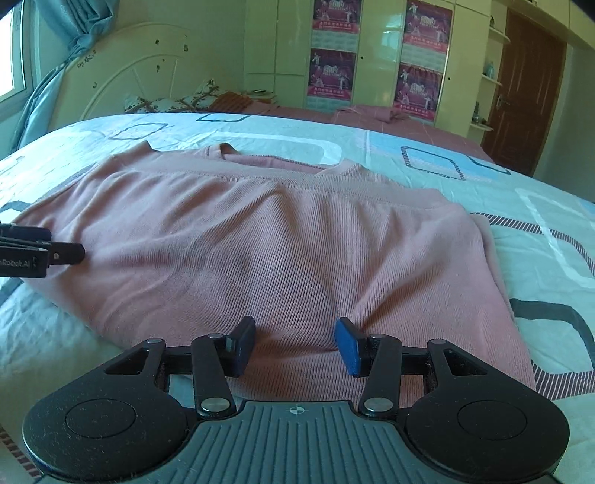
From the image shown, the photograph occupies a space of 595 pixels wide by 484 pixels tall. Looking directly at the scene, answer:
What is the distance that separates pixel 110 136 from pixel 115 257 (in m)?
0.446

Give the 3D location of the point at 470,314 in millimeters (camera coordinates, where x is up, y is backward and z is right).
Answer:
(-41, -170, 126)

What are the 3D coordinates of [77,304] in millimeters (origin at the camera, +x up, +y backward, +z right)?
(-33, -152, -157)

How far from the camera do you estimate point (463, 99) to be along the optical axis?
1787 millimetres

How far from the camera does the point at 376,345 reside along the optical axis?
9.2 centimetres

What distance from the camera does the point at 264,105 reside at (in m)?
1.802

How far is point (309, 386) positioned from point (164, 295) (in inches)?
4.31

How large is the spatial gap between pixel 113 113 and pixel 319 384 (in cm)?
141.4

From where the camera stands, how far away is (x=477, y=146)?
1414 millimetres

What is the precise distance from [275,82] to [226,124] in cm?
212.5

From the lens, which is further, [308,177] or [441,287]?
[308,177]

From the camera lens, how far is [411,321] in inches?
6.55

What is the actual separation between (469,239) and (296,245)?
0.550 feet

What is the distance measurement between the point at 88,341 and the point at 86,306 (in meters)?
0.029

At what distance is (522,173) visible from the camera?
7.700 ft

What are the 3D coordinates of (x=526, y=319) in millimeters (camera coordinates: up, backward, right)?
(-54, -177, 199)

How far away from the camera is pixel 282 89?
216.5 cm

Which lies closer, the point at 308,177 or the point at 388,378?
the point at 388,378

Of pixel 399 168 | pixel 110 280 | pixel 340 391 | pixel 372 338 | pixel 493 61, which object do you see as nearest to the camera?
pixel 372 338

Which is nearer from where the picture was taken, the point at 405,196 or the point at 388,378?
the point at 388,378

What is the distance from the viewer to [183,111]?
114.4cm

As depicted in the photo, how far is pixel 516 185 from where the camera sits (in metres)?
0.389

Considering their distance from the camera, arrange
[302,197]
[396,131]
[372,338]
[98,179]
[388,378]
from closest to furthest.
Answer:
[388,378] < [372,338] < [302,197] < [98,179] < [396,131]
